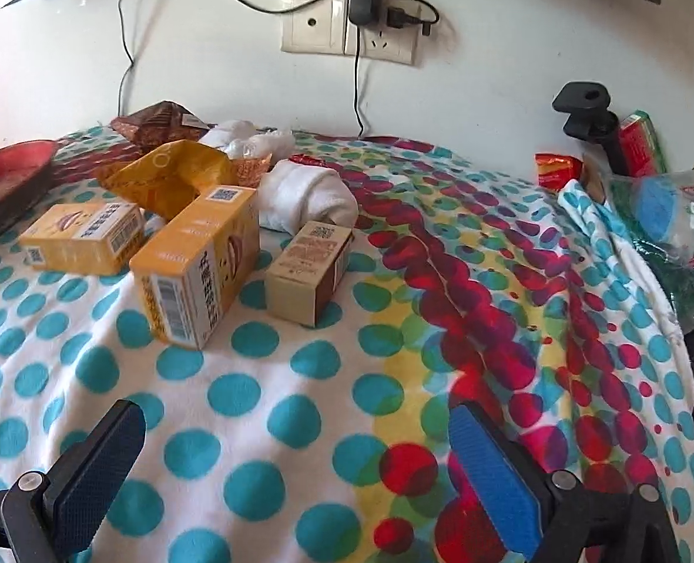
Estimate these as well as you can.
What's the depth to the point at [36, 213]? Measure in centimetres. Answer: It's about 25.6 centimetres away.
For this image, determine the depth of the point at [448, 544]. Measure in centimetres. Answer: 10.7 centimetres.
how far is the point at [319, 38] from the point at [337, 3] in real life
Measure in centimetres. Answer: Estimated: 5.4 centimetres.
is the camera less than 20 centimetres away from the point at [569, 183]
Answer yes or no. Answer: No.
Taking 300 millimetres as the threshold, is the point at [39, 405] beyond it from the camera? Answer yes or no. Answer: No.
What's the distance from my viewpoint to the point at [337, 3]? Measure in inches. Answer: That's 13.8 inches.
